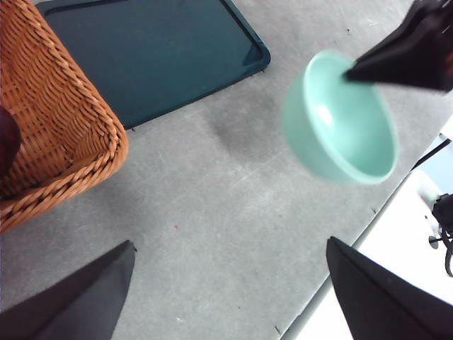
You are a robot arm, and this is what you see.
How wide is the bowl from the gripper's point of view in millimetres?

approximately 114 mm

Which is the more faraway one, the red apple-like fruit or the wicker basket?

the wicker basket

